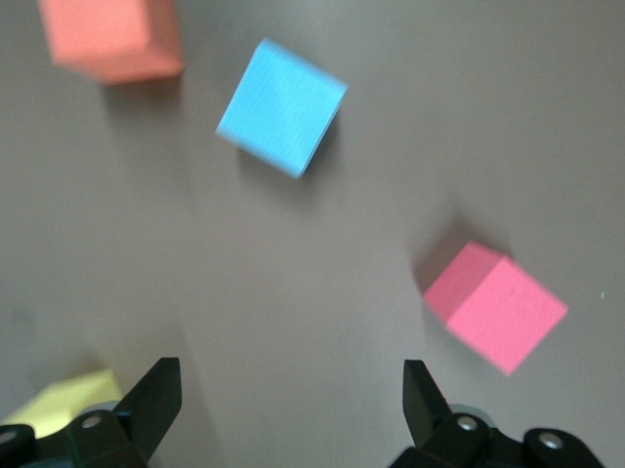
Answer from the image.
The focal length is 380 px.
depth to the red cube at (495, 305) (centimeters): 25.3
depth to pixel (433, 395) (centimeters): 12.1
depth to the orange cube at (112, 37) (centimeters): 23.1
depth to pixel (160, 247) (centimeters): 31.3
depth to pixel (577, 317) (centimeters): 31.9
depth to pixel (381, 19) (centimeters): 28.3
